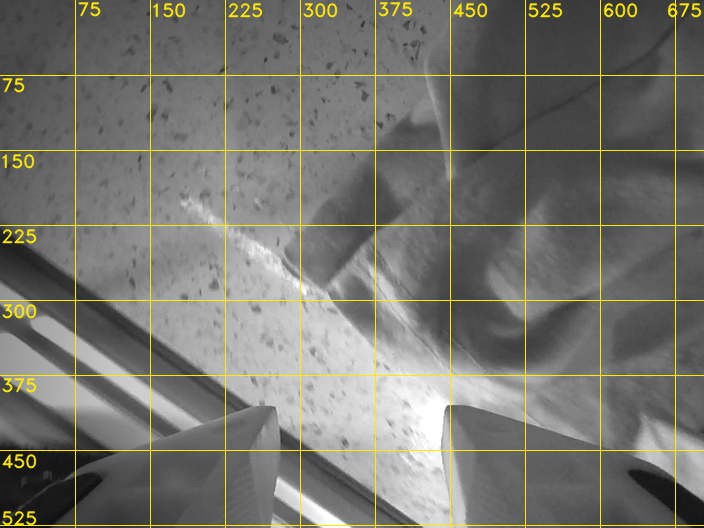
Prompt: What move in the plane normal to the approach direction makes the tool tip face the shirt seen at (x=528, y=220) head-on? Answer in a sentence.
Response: That's 42 millimeters to the right and 36 millimeters up.

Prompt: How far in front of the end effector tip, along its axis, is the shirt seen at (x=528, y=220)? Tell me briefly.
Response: About 32 millimeters.

